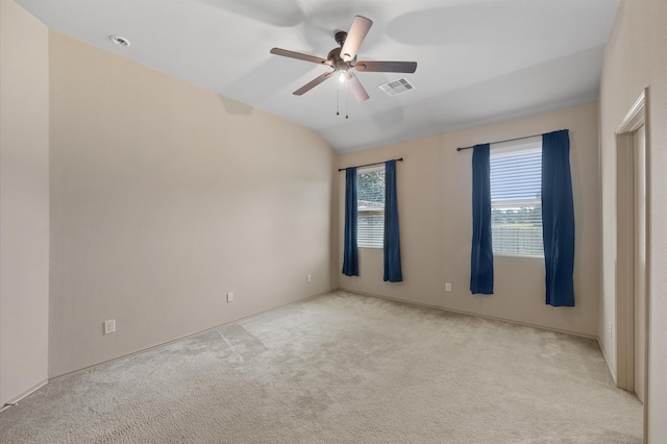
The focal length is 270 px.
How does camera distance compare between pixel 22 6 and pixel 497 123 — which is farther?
pixel 497 123

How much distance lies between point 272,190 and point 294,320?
75.2 inches

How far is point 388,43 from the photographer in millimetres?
2480

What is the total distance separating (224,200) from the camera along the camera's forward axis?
3.56m

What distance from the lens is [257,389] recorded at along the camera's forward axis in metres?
2.16

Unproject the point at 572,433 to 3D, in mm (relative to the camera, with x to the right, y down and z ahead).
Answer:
(1458, 1286, 1668)

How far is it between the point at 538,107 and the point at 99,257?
505 cm

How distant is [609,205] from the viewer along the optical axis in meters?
2.44

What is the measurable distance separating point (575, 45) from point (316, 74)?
96.5 inches

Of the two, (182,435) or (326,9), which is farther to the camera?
(326,9)

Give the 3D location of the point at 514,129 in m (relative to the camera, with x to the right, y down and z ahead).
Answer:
(2.36, -1.20, 3.57)

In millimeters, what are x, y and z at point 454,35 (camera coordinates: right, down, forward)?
(1055, -1617, 2379)

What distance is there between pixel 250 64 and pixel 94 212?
2074 millimetres

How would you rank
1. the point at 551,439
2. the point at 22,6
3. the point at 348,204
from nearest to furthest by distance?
1. the point at 551,439
2. the point at 22,6
3. the point at 348,204

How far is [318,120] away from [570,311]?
4.19 metres

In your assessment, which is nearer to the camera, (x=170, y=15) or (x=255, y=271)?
(x=170, y=15)

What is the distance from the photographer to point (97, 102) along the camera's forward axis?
255 centimetres

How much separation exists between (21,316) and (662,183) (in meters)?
4.03

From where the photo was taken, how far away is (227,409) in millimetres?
1926

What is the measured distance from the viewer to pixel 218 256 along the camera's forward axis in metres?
3.48

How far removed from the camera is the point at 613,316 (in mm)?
2271

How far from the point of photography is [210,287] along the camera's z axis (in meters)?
3.39

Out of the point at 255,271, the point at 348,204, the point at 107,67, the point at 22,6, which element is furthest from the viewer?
the point at 348,204
